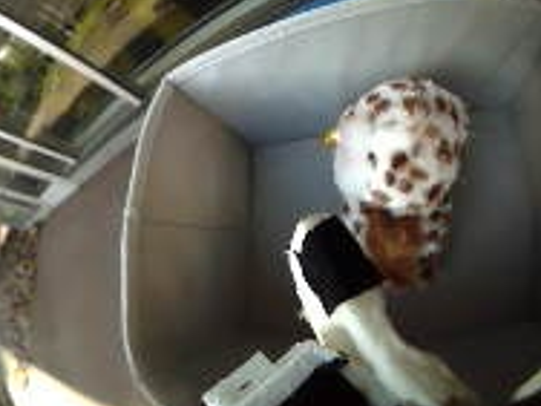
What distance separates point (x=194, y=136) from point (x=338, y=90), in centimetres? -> Straight line: 12.5 cm.
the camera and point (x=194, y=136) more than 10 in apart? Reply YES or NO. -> NO.
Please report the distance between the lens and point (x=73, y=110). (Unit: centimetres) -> Its depth is about 118.2 cm.
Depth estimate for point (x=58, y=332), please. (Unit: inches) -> Roughly 63.1 in.
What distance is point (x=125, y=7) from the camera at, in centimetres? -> Roughly 75.6 cm.
